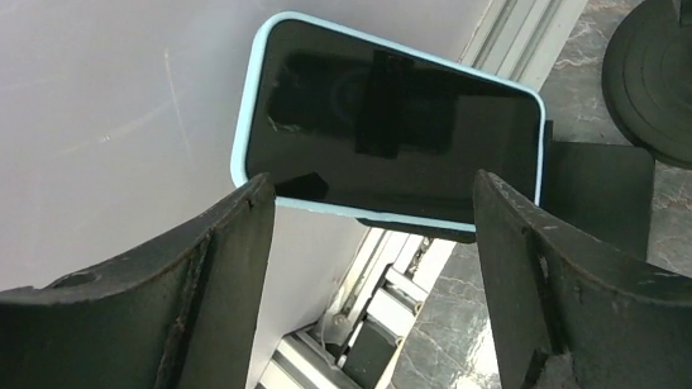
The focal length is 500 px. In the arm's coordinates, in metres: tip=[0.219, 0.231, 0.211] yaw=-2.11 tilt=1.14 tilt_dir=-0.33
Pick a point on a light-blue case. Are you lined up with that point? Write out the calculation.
Light-blue case: at (386, 127)
Where the gripper would land, going straight down: (459, 200)
Offset right in the picture ~ -0.023 m
Offset up in the picture ~ 0.031 m
Picture right, in the arm's axes = (cos(yaw), sin(yaw)) = (cos(-2.11), sin(-2.11)) = (-0.513, -0.858)
Picture up, in the arm's axes = (-sin(yaw), cos(yaw)) = (0.858, -0.513)
Move = offset right * picture right + offset up * picture up = -0.023 * (-0.513, -0.858) + 0.031 * (0.858, -0.513) = (0.038, 0.004) m
New position = tip + move = (0.219, 0.231) + (0.038, 0.004) = (0.257, 0.235) m
Length of the move = sqrt(0.038**2 + 0.004**2) = 0.038 m
Lined up (within 0.02 m)? 0.038 >= 0.02, so no
